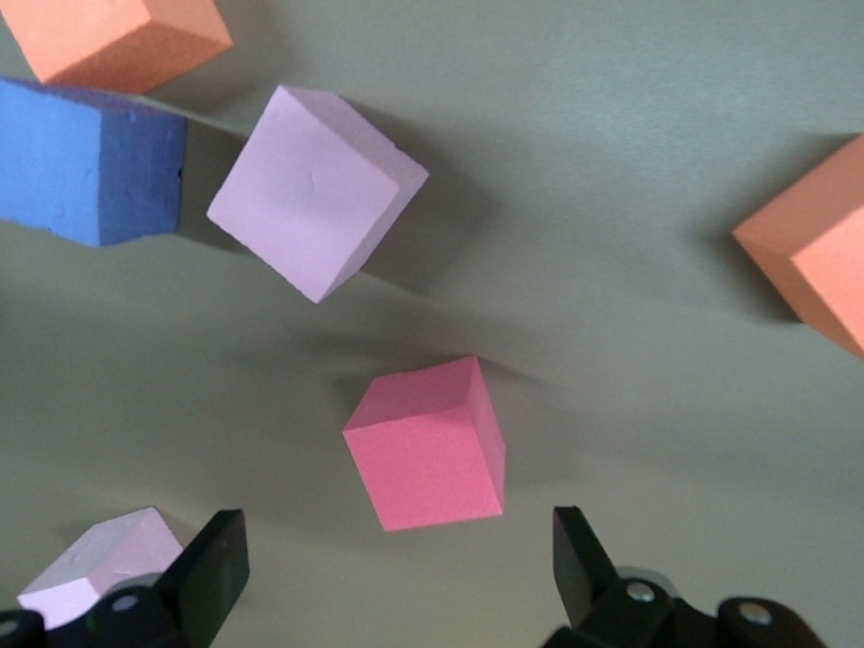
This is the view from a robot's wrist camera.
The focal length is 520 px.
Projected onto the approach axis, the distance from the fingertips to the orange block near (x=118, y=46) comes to 6.1 cm.
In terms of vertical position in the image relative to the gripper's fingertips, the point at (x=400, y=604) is further down.
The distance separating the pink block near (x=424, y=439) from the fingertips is 7.1 cm.
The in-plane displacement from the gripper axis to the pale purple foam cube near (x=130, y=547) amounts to 18.7 cm left and 10.5 cm down.
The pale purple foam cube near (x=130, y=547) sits 27.1 cm from the gripper's fingertips.
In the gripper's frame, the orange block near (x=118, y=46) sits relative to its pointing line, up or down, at 16.4 cm up.
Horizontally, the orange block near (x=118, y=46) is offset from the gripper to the left.
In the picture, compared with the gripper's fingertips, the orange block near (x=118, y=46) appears higher.
